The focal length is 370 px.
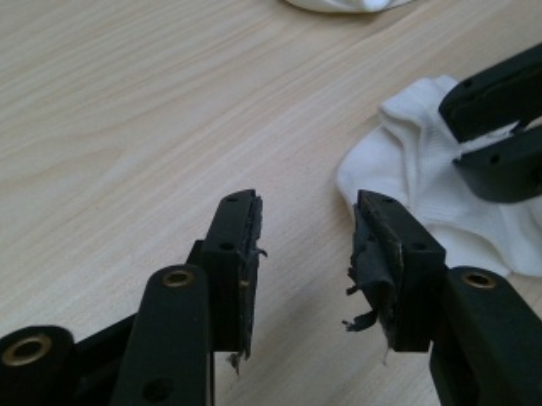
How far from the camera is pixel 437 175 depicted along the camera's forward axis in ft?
0.503

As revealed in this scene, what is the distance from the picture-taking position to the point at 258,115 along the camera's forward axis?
179 millimetres

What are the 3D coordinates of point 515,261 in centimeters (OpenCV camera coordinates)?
(9.4, 2.3, 13.9)

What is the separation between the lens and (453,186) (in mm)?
151

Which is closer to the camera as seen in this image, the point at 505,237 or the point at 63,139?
the point at 505,237

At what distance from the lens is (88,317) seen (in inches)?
5.05

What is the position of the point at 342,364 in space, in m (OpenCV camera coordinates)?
(0.024, 0.054, 0.121)

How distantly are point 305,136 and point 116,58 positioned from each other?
11.4cm

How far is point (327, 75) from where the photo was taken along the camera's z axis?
0.195 metres

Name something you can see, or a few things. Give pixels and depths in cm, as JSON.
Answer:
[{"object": "sock", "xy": [425, 185], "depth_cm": 15.2}]

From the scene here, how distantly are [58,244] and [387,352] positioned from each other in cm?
12.7

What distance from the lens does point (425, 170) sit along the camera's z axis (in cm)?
15.4

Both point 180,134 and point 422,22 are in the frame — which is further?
point 422,22

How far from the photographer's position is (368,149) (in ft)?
0.543

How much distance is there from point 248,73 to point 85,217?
0.108 meters

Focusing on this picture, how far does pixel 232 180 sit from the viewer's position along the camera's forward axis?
15.9 cm

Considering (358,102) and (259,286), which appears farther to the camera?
(358,102)
